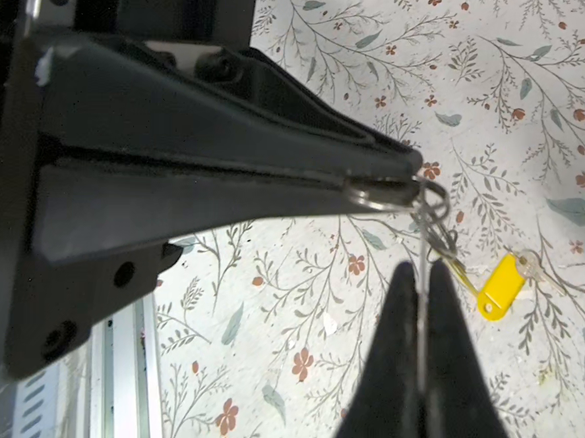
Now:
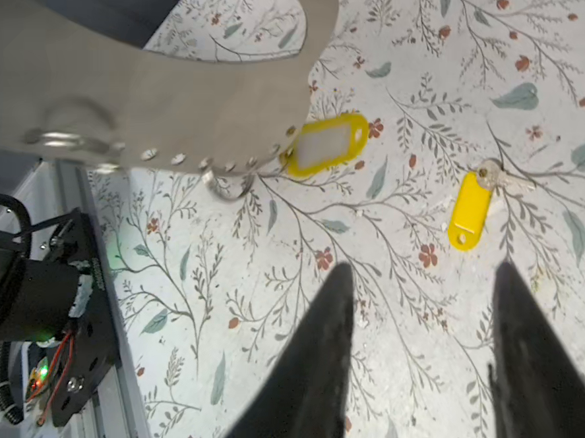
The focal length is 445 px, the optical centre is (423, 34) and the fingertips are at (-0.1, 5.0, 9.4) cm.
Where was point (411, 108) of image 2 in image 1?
[470, 168]
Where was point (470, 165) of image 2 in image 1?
[511, 248]
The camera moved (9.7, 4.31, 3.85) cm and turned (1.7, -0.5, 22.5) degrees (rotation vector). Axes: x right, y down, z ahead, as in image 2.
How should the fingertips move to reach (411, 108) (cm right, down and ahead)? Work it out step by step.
Same point in image 1: (470, 168)
Lens distortion: small
Without the rotation = (470, 168) rotated by (-1.7, 0.5, -22.5) degrees = (525, 153)
Disparity in x = 525 − 411 = 114 px
Pixels from centre = 525 − 423 = 102 px
Depth = (focal length × move right − pixels from centre × move ahead) / disparity = (445 × 9.7 − 102 × 3.85) / 114 = (4316.5 − 392.7) / 114 = 3923.8 / 114 = 34.4 cm
Right of the camera ≈ -1.0 cm
Down from the camera ≈ 5.4 cm
From the fingertips = (right, down, depth) − fingertips = (-1.0, 5.4, 34.4) − (-0.1, 5.0, 9.4) = (-0.9, 0.4, 25.0) cm
Between the fingers? no
